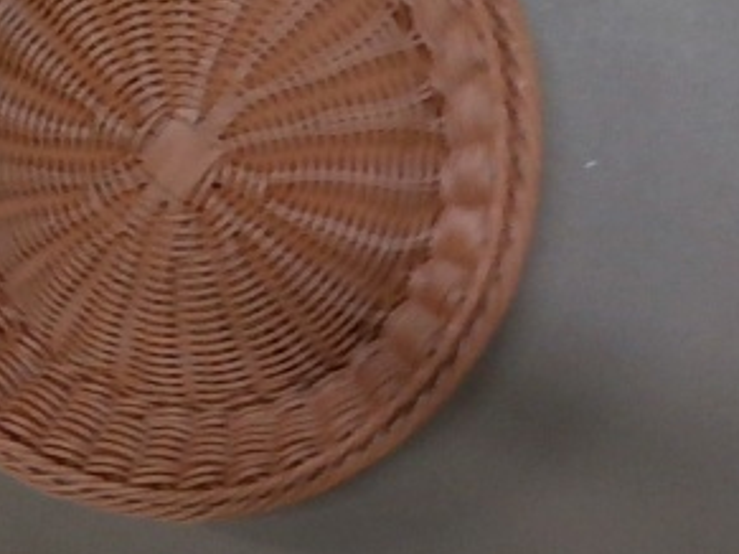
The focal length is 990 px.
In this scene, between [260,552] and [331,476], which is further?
[260,552]

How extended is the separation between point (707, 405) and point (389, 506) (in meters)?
0.14

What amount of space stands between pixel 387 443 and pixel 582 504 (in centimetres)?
10.4

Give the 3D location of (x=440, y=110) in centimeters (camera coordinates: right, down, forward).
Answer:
(2.8, -6.6, 40.2)

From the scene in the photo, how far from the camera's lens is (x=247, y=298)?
42.8 centimetres

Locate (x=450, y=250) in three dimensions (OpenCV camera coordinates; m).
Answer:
(0.032, -0.010, 0.393)

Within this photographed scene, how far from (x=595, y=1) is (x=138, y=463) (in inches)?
10.42

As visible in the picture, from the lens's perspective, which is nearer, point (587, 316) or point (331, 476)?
point (331, 476)

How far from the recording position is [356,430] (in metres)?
0.39

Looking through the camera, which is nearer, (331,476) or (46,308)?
(331,476)

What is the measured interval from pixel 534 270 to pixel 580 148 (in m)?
0.05

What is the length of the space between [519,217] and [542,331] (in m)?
0.07

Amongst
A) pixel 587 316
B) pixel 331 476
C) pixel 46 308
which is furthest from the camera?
pixel 46 308

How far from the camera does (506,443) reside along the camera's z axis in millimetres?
425

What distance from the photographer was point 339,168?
1.359ft

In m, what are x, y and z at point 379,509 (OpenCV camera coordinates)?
(0.005, 0.106, 0.439)

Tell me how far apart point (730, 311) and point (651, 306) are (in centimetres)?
3.1

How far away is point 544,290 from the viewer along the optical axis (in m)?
0.41

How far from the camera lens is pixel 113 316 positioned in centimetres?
43.7

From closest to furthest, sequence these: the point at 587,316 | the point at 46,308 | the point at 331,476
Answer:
the point at 331,476 < the point at 587,316 < the point at 46,308

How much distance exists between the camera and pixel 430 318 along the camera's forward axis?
392mm

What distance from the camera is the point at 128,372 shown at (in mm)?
438

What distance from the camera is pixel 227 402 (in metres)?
0.43
